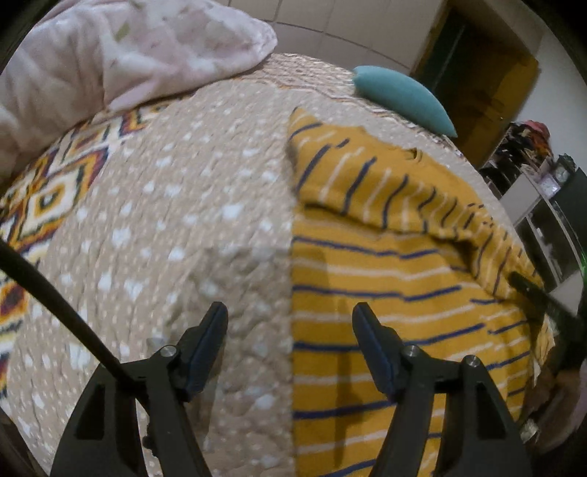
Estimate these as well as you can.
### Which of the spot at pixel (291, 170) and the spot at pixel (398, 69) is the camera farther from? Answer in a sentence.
The farther one is the spot at pixel (398, 69).

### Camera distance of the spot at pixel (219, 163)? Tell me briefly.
8.6 in, roughly.

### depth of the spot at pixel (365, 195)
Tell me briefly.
Maybe 8.1 in.

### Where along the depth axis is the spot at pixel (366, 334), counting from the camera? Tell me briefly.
Looks like 3.7 in.

